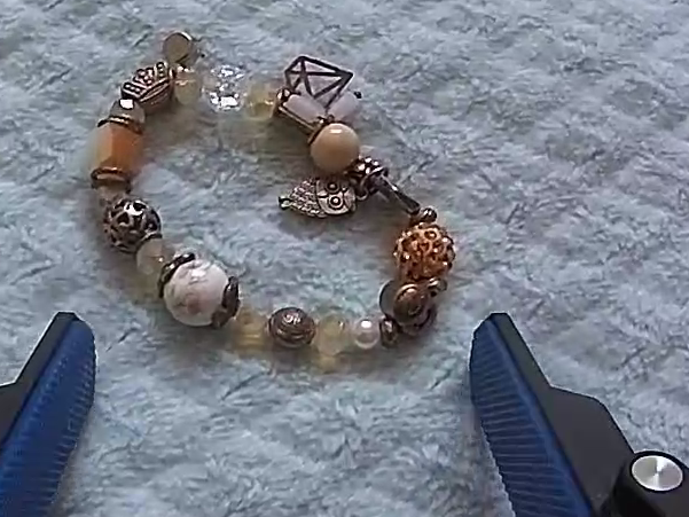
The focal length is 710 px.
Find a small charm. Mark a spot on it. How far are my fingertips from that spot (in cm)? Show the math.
Where the fingertips would meet: pixel (289, 361), depth ≈ 12.9 cm
Small charm: pixel (320, 194), depth ≈ 13.4 cm
Forward = object depth - fingertip depth = 13.4 - 12.9 = 0.5 cm
Right of the fingertips ≈ 0.6 cm
Down from the fingertips ≈ -3.1 cm
Straight-line distance = √(forward² + right² + down²) = √(0.5² + 0.6² + (-3.1)²) = 3.2 cm
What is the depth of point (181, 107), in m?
0.14
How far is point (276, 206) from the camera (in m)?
0.13
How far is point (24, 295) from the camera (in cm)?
12.3
